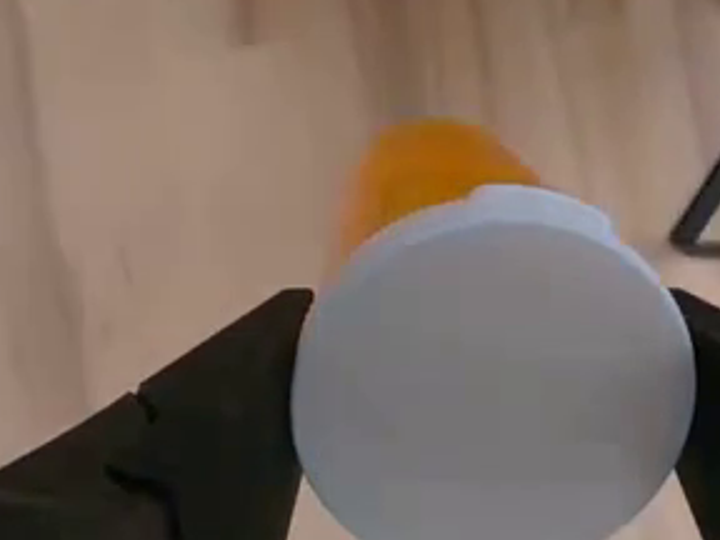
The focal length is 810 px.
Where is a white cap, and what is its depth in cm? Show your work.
Position in the image: (496, 383)
Edge pixels: (325, 502), (653, 273)
Apparent size = sqrt((653 - 325)**2 + (502 - 273)**2) = 400 px
True size ~ 4.1 cm
Depth = focal length * true size / apparent size = 810 * 4.1 / 400 = 8.3 cm
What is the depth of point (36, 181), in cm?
27.8
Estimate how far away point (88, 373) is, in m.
0.280
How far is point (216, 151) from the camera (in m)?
0.294
